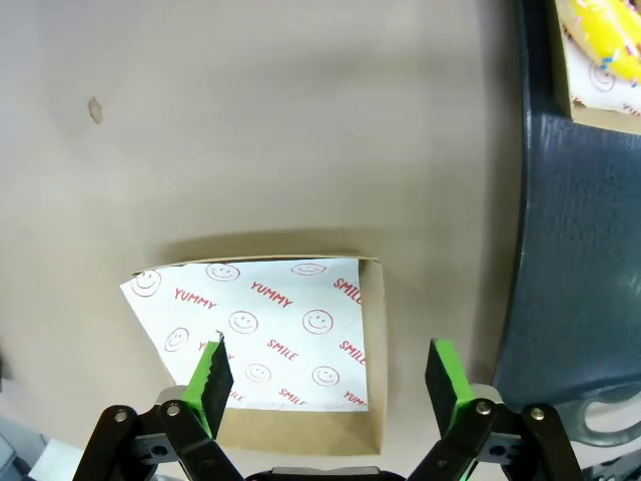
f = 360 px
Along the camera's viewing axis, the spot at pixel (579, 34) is 11cm out.
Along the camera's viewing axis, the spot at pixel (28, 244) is 22cm out.
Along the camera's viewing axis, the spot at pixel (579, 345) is 19cm out.
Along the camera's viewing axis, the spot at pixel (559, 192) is 16cm out.
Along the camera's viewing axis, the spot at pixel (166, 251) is 21cm out.
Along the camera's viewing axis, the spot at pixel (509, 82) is 15cm out.
